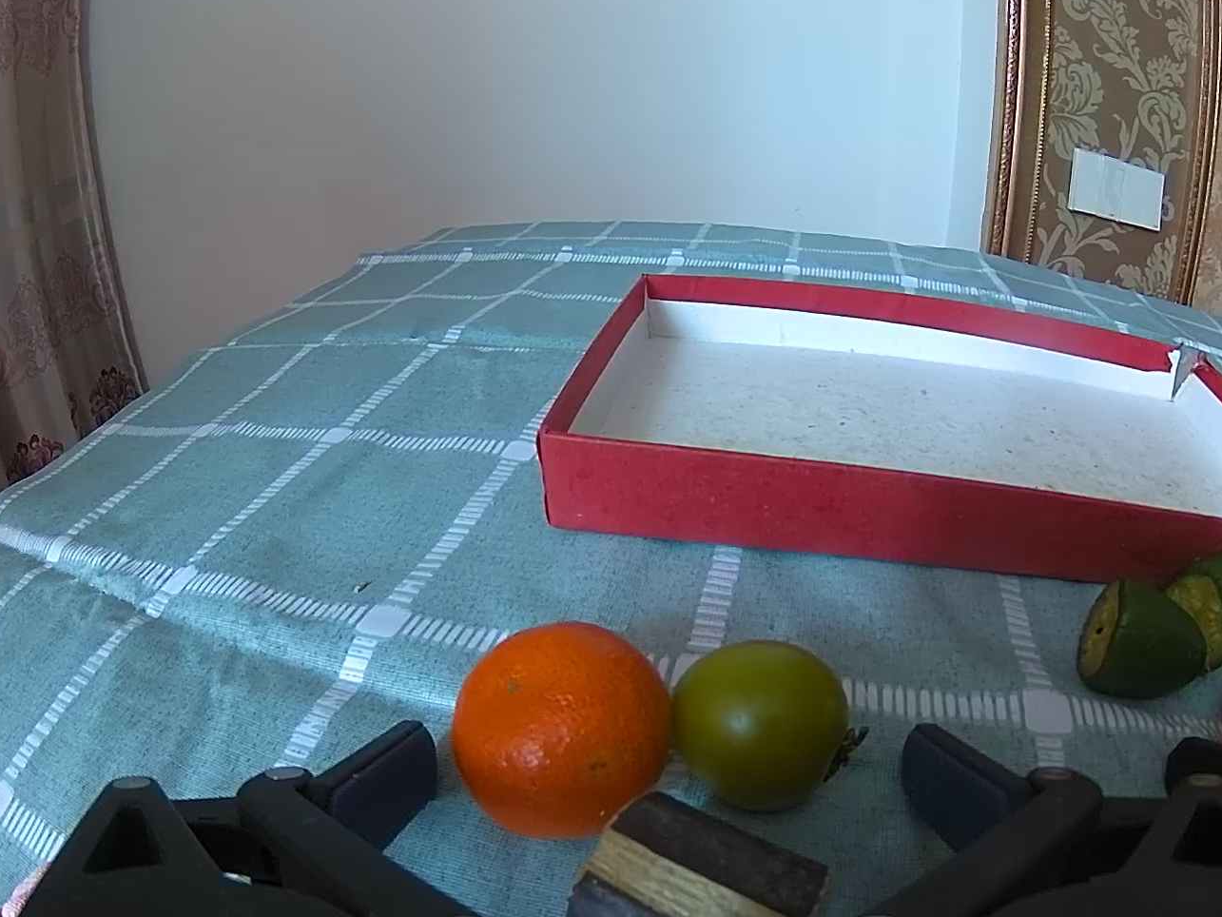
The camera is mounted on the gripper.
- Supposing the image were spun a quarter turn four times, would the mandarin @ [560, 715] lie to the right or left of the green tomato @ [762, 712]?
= left
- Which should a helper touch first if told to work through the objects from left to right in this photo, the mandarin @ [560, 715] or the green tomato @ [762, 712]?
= the mandarin
